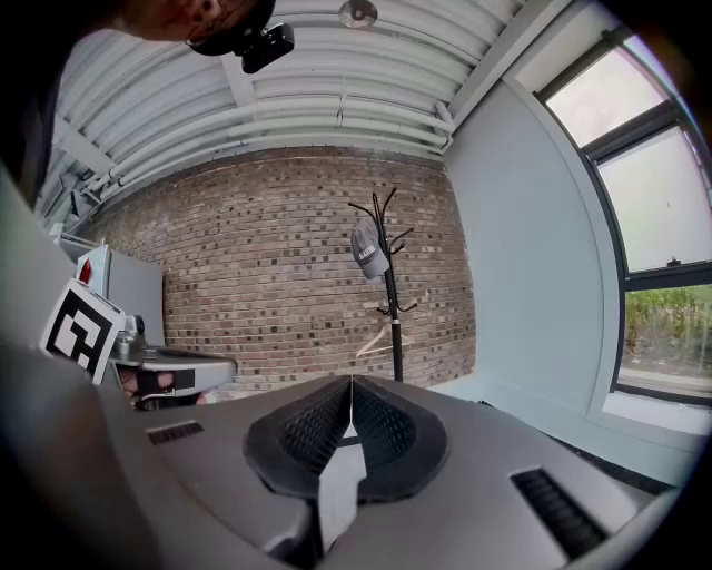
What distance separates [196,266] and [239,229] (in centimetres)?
46.4

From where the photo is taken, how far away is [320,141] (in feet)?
4.127

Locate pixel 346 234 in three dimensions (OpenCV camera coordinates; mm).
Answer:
(-47, -451, 1261)

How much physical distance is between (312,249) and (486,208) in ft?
5.094

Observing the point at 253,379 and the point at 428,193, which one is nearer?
the point at 253,379

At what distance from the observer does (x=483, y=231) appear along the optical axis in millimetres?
1245

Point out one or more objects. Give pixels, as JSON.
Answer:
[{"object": "white ceiling", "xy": [333, 100]}]

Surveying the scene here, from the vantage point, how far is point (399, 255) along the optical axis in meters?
1.324

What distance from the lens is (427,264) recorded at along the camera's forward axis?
136.5cm

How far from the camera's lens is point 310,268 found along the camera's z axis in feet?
3.922

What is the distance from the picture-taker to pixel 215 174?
110.2cm

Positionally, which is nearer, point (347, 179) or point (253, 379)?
point (253, 379)

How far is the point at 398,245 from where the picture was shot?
1.331 m

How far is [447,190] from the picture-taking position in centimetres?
149.7

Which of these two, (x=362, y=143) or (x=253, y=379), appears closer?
(x=253, y=379)

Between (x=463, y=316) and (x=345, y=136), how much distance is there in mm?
1988

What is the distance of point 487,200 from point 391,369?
167.4cm

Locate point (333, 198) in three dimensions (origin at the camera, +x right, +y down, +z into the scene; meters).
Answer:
(-0.159, -0.768, 1.267)
